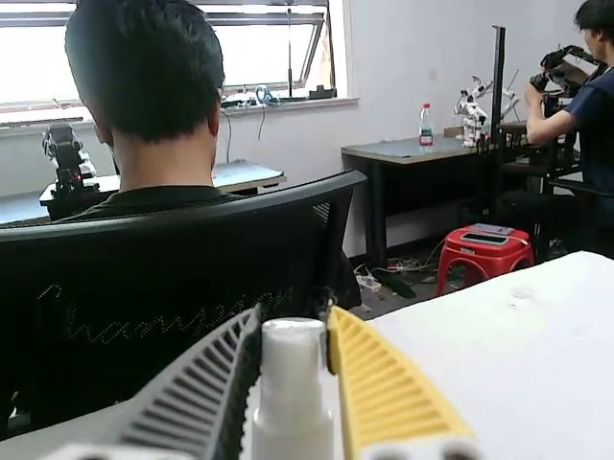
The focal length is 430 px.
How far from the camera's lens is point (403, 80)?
221.1 centimetres

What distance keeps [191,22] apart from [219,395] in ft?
1.67

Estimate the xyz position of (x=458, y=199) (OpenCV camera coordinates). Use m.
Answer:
(0.808, -0.172, 2.357)

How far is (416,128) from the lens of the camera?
231.3 centimetres

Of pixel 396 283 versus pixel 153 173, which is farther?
pixel 396 283

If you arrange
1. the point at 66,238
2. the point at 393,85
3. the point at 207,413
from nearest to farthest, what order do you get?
the point at 207,413
the point at 66,238
the point at 393,85

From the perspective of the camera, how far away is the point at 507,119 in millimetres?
1959

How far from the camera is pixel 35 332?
1.570ft

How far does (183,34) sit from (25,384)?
1.503 ft

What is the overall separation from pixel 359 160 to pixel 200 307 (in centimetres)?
182.5

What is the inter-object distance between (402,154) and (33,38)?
148.7 cm

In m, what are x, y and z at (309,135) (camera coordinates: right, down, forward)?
(0.001, -0.467, 2.109)

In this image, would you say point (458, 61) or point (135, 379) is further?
point (458, 61)

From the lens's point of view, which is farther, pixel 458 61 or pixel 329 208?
pixel 458 61

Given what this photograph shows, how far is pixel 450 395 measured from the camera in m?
0.38

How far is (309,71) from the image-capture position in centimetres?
206.0

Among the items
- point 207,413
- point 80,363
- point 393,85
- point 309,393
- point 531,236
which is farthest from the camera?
point 393,85

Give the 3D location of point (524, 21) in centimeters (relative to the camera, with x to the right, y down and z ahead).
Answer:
(116.2, -113.6, 234.8)

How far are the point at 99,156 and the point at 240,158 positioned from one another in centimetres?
58.8

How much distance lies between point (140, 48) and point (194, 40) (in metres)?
0.06

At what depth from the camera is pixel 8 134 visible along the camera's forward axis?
1.60 m

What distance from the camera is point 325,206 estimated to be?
526 mm

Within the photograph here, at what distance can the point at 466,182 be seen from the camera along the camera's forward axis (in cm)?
232.3
